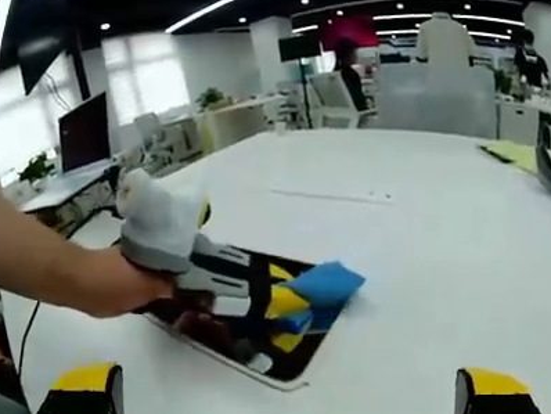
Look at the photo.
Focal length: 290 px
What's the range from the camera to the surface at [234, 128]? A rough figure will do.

about 397cm

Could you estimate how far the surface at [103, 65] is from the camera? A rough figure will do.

about 373cm

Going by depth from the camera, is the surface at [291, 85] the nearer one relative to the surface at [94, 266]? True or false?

false

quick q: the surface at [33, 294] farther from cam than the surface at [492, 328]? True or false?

false

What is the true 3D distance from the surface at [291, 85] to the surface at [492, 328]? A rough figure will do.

about 461cm

